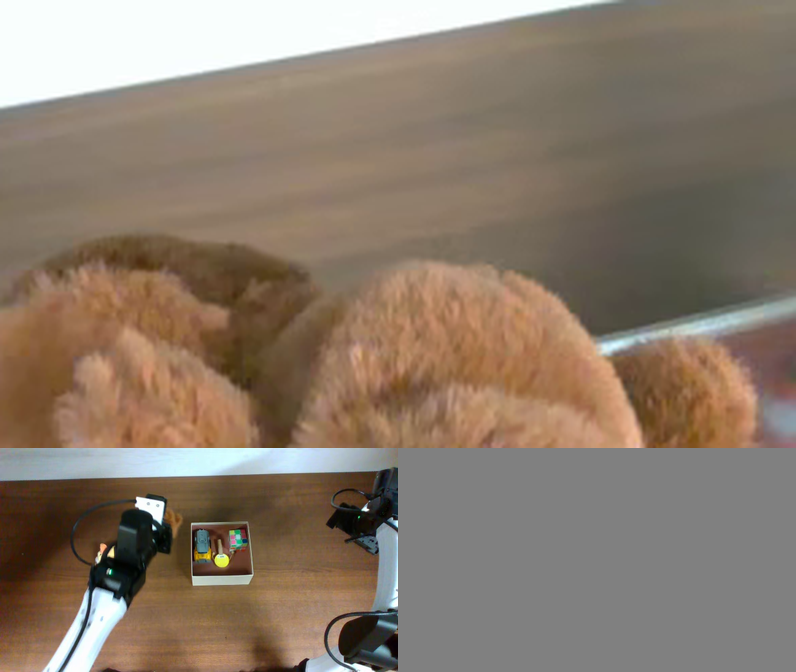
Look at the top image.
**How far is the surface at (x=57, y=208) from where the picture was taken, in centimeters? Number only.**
48.2

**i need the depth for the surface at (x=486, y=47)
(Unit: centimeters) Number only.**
54.8

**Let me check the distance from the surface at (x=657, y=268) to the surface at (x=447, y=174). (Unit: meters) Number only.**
0.126

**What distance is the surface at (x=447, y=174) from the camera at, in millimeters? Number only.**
491

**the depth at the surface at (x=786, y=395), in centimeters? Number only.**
37.4

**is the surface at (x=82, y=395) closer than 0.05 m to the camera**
no

